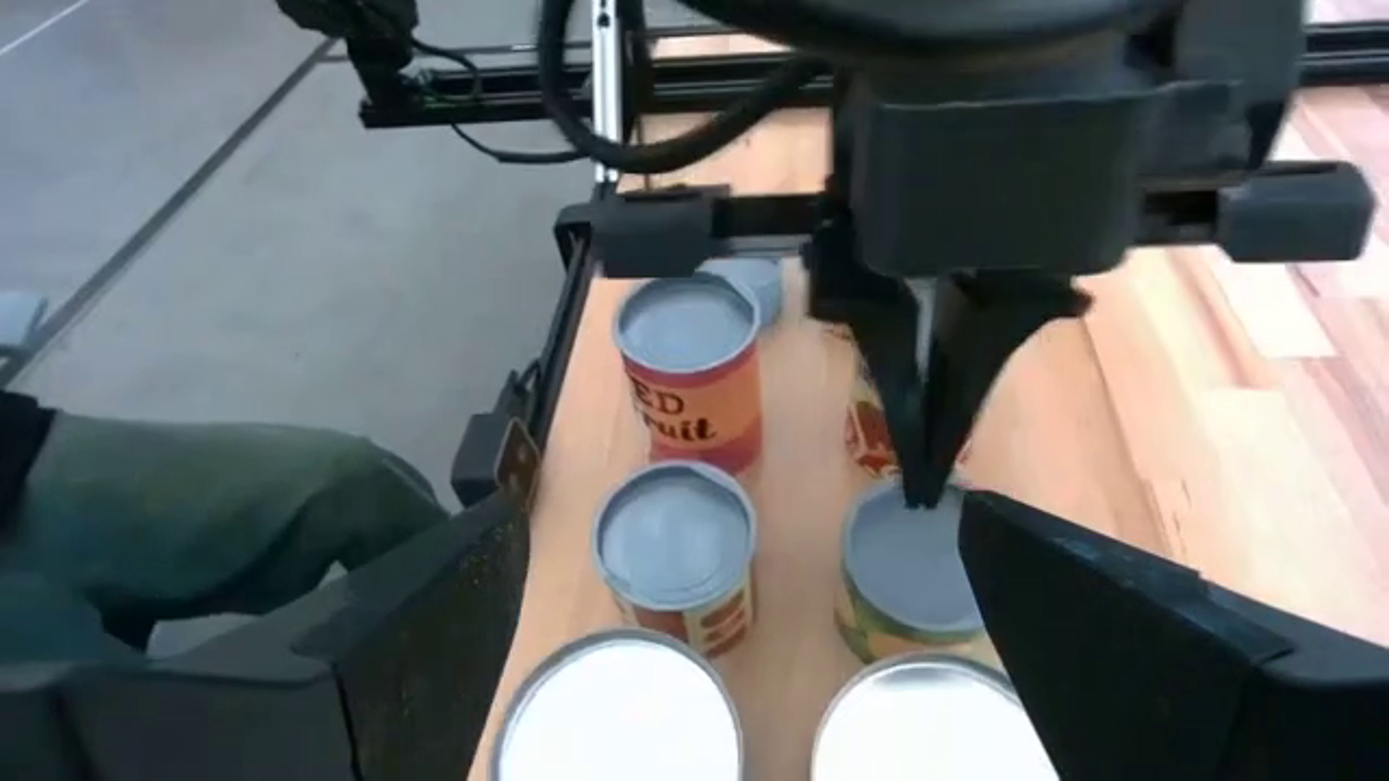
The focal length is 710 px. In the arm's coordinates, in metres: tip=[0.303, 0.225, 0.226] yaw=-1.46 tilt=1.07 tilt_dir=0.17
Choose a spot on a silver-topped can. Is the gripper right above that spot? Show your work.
Silver-topped can: pixel (912, 573)
Spot straight below the gripper: below the picture
Error right in the picture: about 0.054 m
Error up in the picture: about 0.062 m
Picture right, in the arm's axes = (cos(yaw), sin(yaw)) = (cos(-1.46), sin(-1.46)) = (0.111, -0.994)
Picture up, in the arm's axes = (-sin(yaw), cos(yaw)) = (0.994, 0.111)
Move = error right * picture right + error up * picture up = 0.054 * (0.111, -0.994) + 0.062 * (0.994, 0.111) = (0.068, -0.047) m
Goal = tip + move = (0.303, 0.225) + (0.068, -0.047) = (0.371, 0.178) m
Distance to move = sqrt(0.068^2 + (-0.047)^2) = 0.083 m
Lined up (within 0.02 m)? 0.083 >= 0.02, so no
